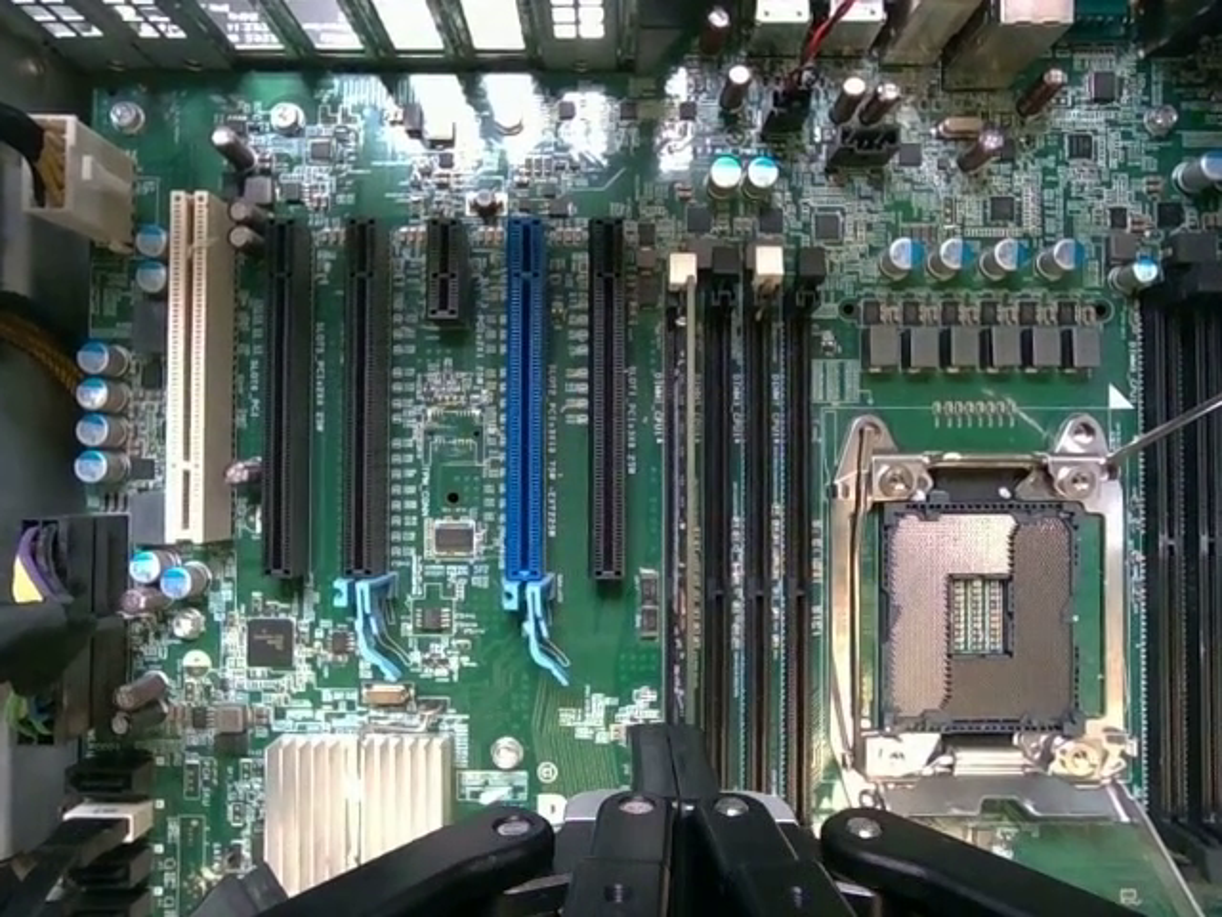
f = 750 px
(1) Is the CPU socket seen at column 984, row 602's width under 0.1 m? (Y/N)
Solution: Y
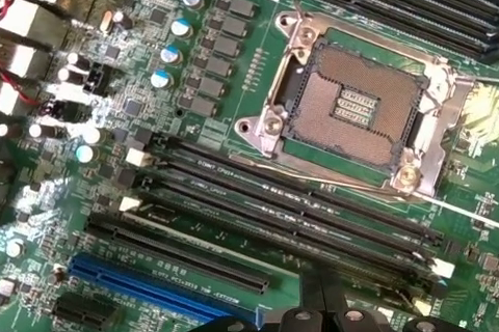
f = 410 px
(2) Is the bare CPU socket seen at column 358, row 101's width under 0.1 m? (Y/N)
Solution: Y
